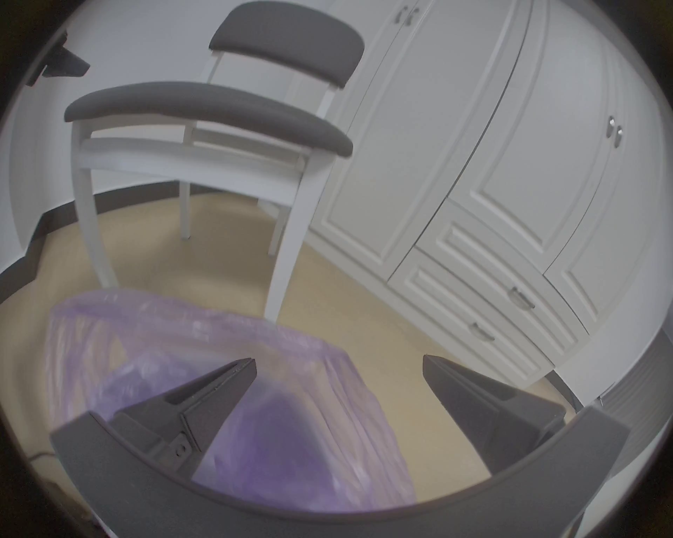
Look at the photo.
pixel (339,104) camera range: 0.524 m
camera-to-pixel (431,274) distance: 0.574 m
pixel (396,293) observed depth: 0.683 m
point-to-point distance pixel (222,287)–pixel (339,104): 0.736 m
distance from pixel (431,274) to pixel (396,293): 0.160 m
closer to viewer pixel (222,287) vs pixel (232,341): Pixel (232,341)
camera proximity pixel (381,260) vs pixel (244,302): Pixel (244,302)
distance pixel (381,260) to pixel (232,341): 0.536 m
